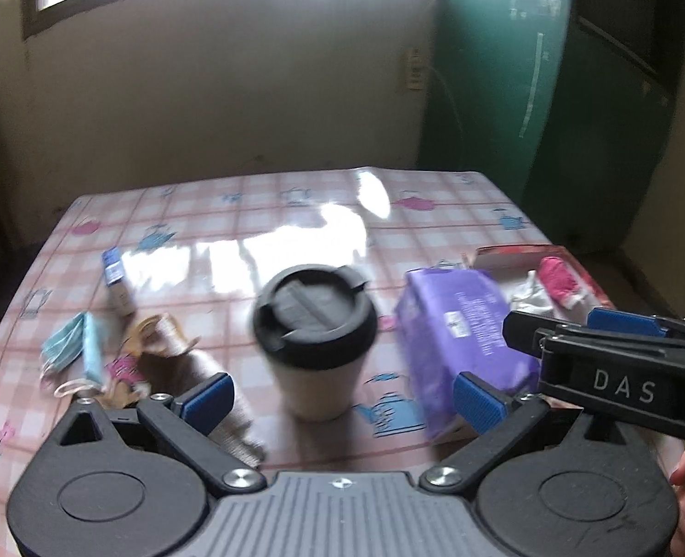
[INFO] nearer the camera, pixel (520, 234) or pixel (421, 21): pixel (520, 234)
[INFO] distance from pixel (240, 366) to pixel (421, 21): 1260 millimeters
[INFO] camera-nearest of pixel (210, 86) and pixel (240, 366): pixel (240, 366)
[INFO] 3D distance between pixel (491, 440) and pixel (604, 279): 1556 millimeters
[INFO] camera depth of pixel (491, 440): 71 millimeters
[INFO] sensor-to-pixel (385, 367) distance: 335 millimeters
